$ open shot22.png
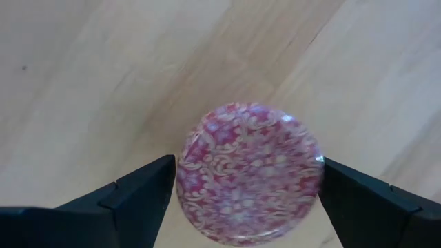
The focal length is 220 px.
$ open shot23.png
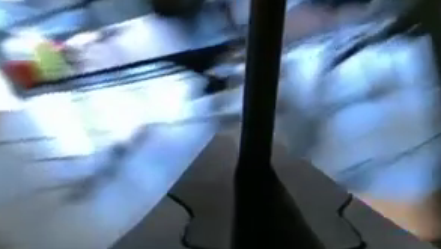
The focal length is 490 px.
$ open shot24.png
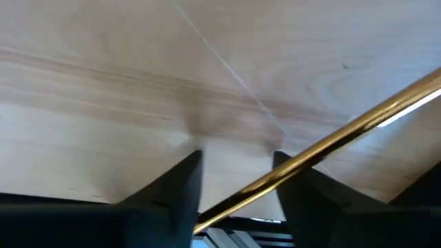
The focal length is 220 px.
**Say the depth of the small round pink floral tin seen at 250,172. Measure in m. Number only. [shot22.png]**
0.089

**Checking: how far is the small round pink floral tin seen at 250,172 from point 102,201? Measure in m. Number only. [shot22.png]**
0.052

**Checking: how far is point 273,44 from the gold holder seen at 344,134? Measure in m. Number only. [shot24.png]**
0.041

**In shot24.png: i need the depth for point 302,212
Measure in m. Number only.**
0.078

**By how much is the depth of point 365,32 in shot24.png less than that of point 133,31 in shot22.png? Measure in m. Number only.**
0.035

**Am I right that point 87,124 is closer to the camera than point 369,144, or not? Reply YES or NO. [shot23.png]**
NO

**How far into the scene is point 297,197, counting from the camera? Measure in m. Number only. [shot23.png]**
0.076

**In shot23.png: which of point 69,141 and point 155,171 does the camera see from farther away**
point 69,141

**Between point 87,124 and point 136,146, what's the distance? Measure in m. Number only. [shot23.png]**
0.765

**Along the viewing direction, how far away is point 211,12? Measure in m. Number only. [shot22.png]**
0.112

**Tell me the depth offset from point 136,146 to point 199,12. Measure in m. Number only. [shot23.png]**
-0.737

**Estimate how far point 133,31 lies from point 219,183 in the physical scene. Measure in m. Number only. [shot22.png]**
0.084

